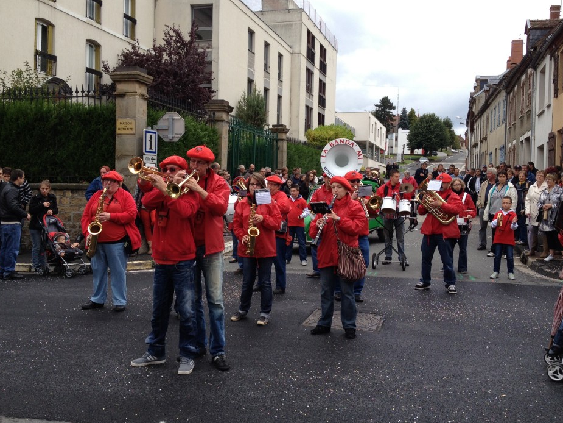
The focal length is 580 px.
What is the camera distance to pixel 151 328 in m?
6.65

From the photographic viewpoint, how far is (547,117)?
20553 mm

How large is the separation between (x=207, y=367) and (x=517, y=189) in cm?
1101

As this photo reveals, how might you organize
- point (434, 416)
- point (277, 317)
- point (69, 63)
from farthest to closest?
1. point (69, 63)
2. point (277, 317)
3. point (434, 416)

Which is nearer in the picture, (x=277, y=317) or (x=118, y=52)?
(x=277, y=317)

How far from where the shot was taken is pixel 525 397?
15.1 ft

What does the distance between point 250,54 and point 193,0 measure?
5036 mm

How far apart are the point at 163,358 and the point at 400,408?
2.23 meters

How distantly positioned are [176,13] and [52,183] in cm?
1700

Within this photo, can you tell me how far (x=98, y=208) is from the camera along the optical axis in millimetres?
7488

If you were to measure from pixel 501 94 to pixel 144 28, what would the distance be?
21.8 meters

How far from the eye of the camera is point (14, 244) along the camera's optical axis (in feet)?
33.1

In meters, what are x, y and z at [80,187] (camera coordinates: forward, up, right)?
(12.71, 0.53, -4.44)

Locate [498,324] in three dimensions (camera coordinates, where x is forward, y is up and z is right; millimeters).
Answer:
(6916, -1345, 2582)

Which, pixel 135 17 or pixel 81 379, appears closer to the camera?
pixel 81 379

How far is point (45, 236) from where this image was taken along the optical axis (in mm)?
10259

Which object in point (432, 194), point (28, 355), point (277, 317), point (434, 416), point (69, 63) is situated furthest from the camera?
point (69, 63)

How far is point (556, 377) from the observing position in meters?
4.93

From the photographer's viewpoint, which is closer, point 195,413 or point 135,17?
point 195,413

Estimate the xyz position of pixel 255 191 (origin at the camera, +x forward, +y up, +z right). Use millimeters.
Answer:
(6788, 233, -308)

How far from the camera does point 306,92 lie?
40838mm

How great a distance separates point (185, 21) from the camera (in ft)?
90.5

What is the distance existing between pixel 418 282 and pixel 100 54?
61.4 feet
